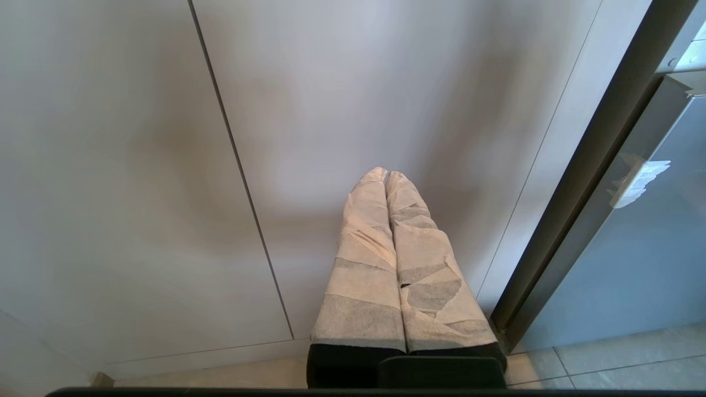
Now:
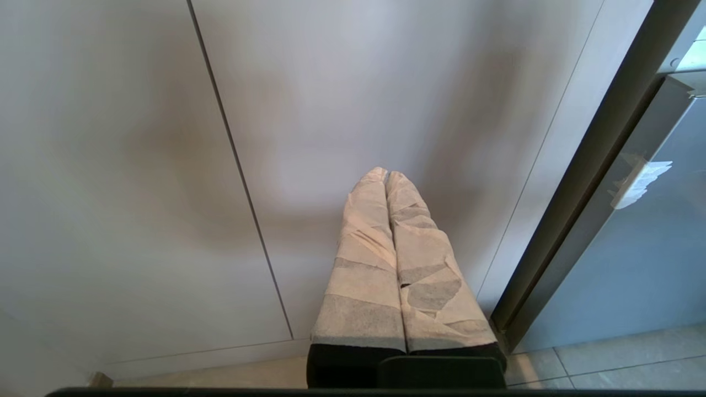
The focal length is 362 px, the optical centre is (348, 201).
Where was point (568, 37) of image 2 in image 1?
[567, 37]
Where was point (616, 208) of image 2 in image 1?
[615, 207]
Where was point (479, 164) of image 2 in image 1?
[478, 164]
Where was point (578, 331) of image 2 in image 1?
[578, 330]
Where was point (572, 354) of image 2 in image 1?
[572, 353]
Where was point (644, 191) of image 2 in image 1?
[643, 190]
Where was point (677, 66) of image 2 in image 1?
[675, 66]
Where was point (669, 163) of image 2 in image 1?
[668, 162]
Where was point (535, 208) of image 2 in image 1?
[535, 207]
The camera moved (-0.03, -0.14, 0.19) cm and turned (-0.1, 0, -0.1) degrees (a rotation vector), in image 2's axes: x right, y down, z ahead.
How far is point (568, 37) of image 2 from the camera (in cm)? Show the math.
Match in image 1: (567, 37)
Lens distortion: small
Corrected for the turn = (567, 37) rotated by (0.1, 0, 0.1) degrees = (567, 37)
Parallax in x = 567 - 568 = -1 px, too small to triangulate
Depth ≈ 43.3 cm
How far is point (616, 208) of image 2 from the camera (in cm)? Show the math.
Match in image 1: (615, 207)
Lens distortion: small
Corrected for the turn = (615, 207) rotated by (0.1, 0, 0.1) degrees = (615, 207)
Parallax in x = 615 - 616 = -1 px, too small to triangulate
Depth ≈ 55.6 cm
